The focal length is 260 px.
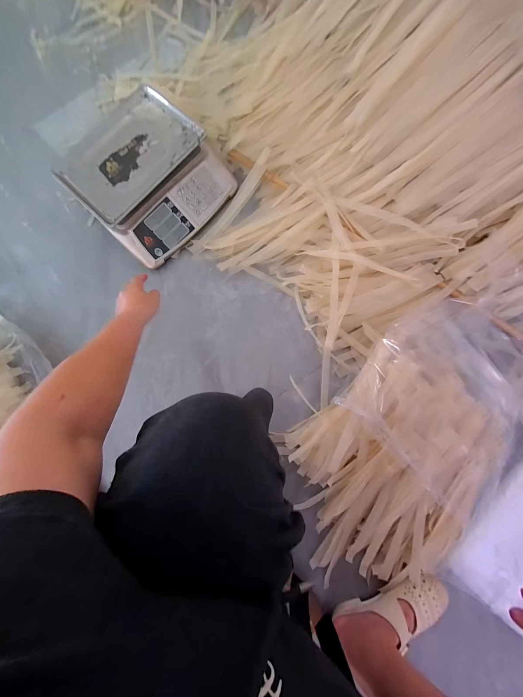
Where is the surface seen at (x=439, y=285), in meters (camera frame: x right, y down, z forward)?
(0.406, -0.146, 0.597)

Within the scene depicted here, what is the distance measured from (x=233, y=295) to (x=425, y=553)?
0.717m

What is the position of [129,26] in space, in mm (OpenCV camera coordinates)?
(-436, -1058, 833)

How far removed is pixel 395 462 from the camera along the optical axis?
53.8 centimetres

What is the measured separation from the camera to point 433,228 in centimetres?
58.1

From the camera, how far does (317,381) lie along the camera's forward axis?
0.640 m

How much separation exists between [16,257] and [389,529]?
1.189 m

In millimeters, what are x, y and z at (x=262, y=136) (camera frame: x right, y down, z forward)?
(2, -592, 717)

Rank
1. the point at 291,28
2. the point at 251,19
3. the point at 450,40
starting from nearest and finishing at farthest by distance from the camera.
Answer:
the point at 450,40 → the point at 291,28 → the point at 251,19

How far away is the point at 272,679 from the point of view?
16.9cm

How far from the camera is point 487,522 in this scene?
0.541 m

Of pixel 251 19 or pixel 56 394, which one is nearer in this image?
pixel 56 394

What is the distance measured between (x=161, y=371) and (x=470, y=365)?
72.3 cm

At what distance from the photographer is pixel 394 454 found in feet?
1.753

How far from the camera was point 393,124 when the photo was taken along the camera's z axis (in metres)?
0.578

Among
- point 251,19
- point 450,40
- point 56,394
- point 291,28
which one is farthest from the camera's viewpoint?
point 251,19

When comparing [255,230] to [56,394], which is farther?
[255,230]

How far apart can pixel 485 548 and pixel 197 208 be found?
3.319 feet

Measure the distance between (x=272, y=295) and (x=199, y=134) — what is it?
1.427 ft

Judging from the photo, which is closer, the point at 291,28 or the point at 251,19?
the point at 291,28

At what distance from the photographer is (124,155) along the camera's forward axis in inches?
25.44

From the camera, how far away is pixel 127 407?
602 millimetres

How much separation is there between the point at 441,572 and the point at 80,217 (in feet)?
4.117
